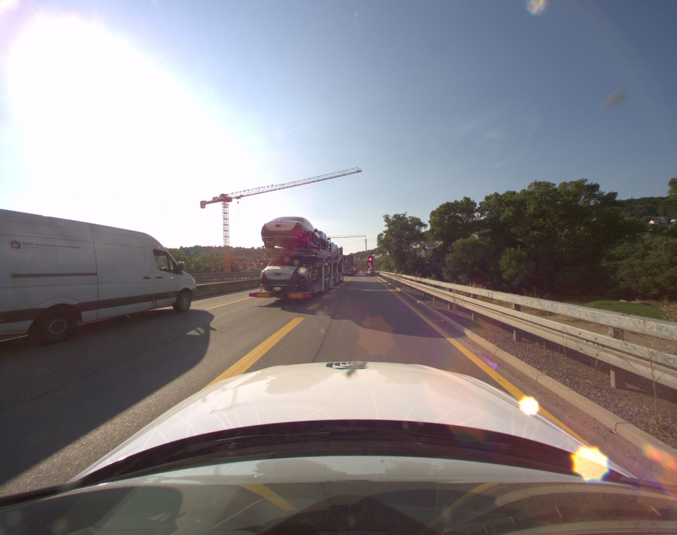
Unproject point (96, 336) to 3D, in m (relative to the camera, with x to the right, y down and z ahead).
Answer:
(-5.55, 1.58, 5.71)

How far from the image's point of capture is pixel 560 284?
6287 centimetres

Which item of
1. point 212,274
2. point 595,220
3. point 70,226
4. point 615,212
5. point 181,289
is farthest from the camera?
point 595,220

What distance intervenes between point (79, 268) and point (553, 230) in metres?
90.5

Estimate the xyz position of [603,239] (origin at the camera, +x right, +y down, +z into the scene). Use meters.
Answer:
(69.29, -6.88, 67.55)

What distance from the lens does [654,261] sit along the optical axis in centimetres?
4928

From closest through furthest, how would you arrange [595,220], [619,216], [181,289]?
[181,289], [619,216], [595,220]

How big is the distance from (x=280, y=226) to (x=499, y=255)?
75244mm

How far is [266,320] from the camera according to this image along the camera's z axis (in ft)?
23.9

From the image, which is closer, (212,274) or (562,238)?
(212,274)

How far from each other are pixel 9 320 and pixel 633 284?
81530 mm

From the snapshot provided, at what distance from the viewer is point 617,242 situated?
57.3 metres

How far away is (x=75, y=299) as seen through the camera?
5447mm

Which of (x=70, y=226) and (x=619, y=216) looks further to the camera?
(x=619, y=216)

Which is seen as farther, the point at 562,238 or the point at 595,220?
the point at 595,220

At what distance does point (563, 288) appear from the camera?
61899 millimetres

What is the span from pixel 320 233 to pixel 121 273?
10.4 m

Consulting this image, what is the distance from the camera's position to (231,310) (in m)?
9.04

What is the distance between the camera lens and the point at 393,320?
7.25m

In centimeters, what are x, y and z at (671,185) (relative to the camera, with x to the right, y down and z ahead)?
(8032, -1950, 6203)

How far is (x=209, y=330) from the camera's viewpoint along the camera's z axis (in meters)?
6.17

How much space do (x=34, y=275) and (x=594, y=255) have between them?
94332 mm

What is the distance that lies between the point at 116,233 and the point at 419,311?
29.7ft
